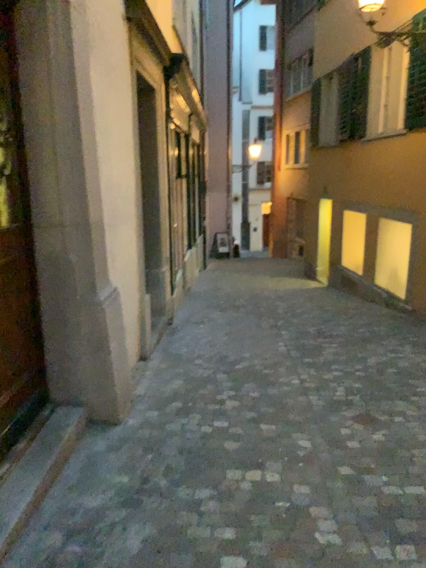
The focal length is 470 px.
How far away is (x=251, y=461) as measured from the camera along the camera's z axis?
2.60 metres

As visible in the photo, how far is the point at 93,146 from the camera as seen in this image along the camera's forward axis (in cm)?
280

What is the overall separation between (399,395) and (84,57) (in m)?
3.22

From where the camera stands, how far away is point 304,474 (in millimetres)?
2496

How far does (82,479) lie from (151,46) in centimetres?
376

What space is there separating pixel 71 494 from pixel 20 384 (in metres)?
0.66

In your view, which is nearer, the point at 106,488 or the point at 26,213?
the point at 106,488

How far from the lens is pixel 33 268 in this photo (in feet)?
8.73

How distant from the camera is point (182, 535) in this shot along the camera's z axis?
78.0 inches

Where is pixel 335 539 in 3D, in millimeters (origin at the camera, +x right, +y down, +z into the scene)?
(518, 1101, 1996)

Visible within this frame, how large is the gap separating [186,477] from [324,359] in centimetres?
252

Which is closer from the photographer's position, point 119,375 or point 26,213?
point 26,213

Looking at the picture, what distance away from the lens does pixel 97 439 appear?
2.78 meters

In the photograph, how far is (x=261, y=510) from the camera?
2170 millimetres

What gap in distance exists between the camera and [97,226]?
289 cm

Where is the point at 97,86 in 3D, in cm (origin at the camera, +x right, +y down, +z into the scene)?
(-79, -132, 326)

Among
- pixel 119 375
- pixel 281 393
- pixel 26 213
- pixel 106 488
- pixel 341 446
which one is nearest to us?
pixel 106 488

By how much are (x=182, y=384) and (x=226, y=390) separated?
0.37m

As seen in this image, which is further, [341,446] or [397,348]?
[397,348]

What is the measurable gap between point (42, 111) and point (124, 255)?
4.53ft

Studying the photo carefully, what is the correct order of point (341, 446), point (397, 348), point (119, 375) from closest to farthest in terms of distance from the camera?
point (341, 446), point (119, 375), point (397, 348)

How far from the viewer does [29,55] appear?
97.7 inches

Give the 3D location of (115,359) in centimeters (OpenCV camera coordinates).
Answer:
(-62, 52, 301)
